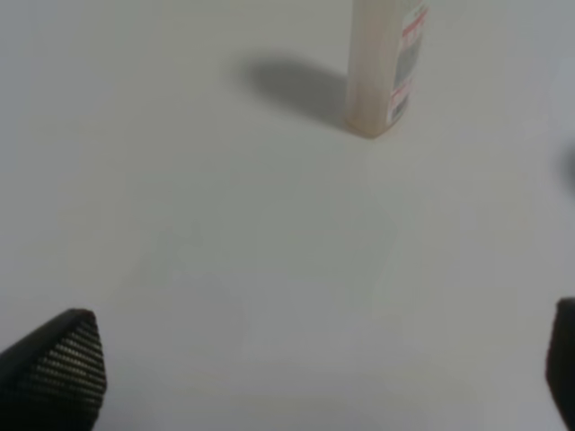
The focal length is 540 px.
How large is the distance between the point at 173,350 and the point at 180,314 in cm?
2.4

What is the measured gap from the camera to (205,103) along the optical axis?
473 mm

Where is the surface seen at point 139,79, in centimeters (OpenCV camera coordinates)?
(-13.7, -12.5, 49.3)

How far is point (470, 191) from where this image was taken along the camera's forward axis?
0.415 metres

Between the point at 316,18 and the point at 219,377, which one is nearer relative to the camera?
the point at 219,377

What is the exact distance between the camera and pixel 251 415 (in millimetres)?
303

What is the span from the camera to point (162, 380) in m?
0.315

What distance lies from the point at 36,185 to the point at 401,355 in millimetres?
288

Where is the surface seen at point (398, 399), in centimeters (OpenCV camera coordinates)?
(6.0, 10.2, 31.1)

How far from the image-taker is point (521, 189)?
1.370 ft

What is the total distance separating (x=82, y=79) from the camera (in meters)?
0.490

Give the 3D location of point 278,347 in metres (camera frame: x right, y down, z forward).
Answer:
(-0.008, 0.078, 0.329)

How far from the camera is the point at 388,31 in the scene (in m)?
0.370

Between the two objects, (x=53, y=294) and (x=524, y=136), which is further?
(x=524, y=136)

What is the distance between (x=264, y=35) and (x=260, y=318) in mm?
316

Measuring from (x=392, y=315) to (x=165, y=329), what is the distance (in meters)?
0.141

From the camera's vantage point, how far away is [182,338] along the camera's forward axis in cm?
33.2

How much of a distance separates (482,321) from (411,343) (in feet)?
0.163

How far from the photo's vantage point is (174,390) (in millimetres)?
311

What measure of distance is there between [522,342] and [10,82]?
1.512 ft
